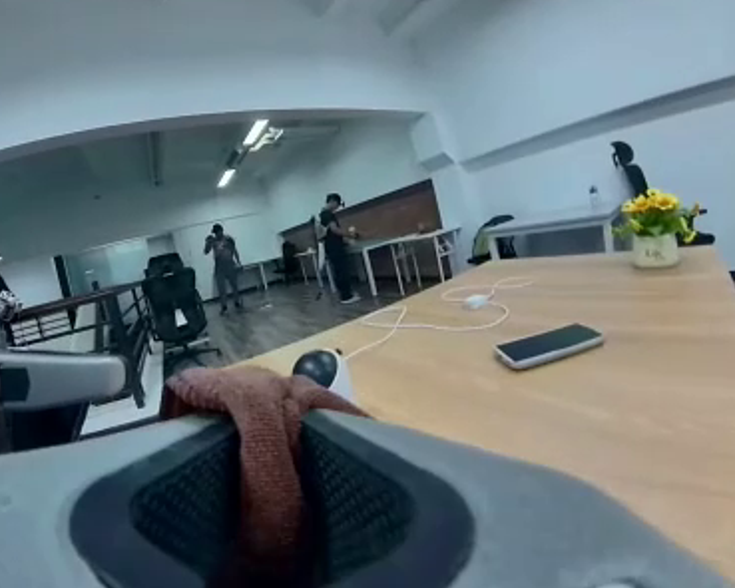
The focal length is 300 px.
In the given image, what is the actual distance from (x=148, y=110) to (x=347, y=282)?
341.1 centimetres

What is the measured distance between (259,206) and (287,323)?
2.692 m

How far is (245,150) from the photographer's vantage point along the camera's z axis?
4.376 meters

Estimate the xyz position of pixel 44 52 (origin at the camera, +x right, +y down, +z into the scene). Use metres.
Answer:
(-2.215, -1.764, 0.928)

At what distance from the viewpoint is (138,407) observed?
1698 mm

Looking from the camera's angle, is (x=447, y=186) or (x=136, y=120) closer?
(x=136, y=120)

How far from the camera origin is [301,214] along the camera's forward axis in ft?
17.775

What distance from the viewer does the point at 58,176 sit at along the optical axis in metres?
3.202

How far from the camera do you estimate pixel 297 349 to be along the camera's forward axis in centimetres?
69.1

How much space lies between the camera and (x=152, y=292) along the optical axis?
2208mm

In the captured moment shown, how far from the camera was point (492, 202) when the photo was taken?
3418 mm

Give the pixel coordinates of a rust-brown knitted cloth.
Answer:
(255,497)

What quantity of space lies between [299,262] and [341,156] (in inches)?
83.02

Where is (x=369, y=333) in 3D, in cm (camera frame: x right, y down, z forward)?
(0.6, 9.3, 71.6)

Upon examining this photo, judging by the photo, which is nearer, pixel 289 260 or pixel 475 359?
pixel 475 359

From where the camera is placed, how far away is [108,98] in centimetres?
132.3

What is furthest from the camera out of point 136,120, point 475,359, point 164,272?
point 164,272

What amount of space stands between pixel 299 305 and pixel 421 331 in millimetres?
4176
